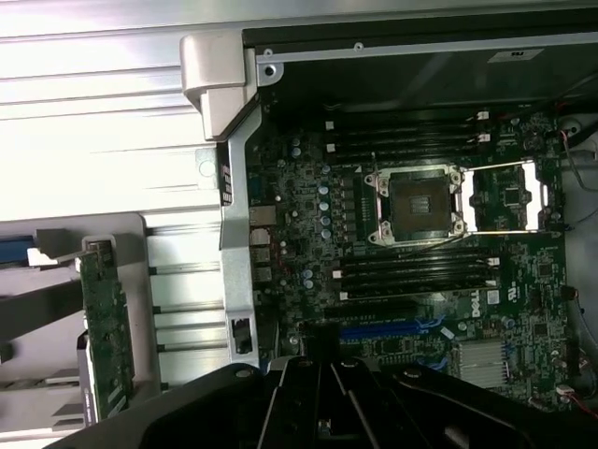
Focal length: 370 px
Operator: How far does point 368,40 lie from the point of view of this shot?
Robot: 20.0 cm
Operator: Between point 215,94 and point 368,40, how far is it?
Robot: 8.9 cm
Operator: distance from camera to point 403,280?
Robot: 35.3 cm
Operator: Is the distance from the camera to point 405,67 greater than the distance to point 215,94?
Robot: Yes
